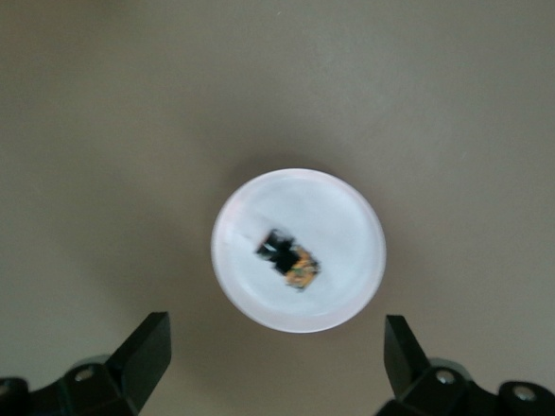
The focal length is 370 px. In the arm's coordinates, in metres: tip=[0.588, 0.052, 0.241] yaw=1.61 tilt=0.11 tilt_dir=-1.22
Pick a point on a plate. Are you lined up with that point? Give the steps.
Plate: at (309, 205)
Going straight down, the gripper lands at: (315, 213)
Error right in the picture ≈ -0.006 m
Error up in the picture ≈ 0.008 m
Picture right, in the arm's axes = (cos(yaw), sin(yaw)) = (cos(1.61), sin(1.61)) = (-0.039, 0.999)
Picture up, in the arm's axes = (-sin(yaw), cos(yaw)) = (-0.999, -0.039)
Move = error right · picture right + error up · picture up = -0.006 · (-0.039, 0.999) + 0.008 · (-0.999, -0.039) = (-0.008, -0.006) m
Target = tip + move = (0.588, 0.052) + (-0.008, -0.006) = (0.580, 0.046) m
Length of the move = √((-0.008)² + (-0.006)²) = 0.010 m
Lined up (within 0.02 m)? 0.010 < 0.02, so yes
